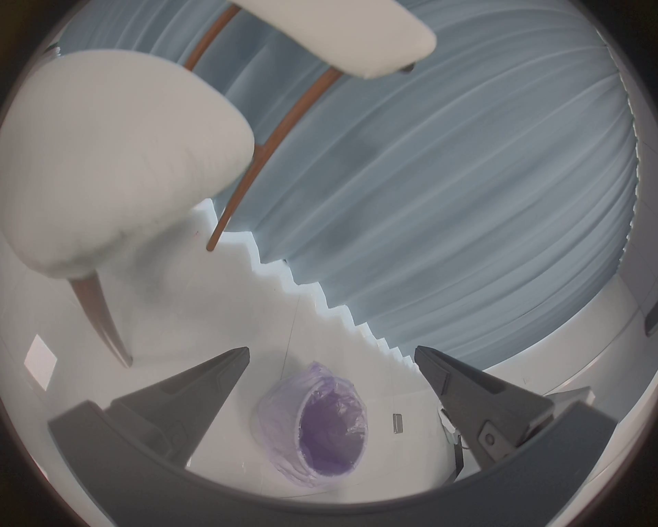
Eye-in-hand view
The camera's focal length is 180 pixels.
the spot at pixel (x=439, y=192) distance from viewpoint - 17 inches
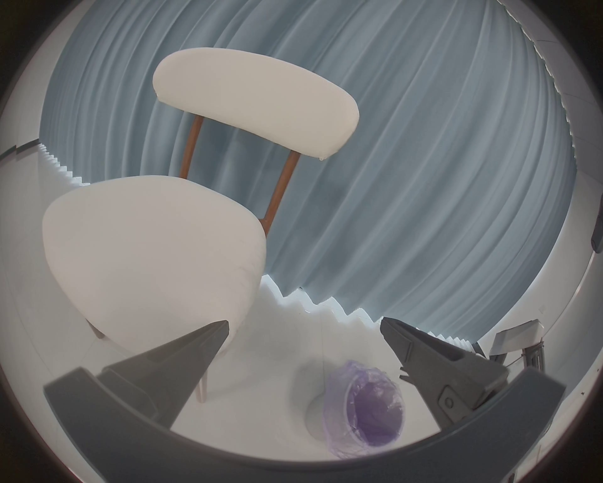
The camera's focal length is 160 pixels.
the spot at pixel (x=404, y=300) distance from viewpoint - 33 inches
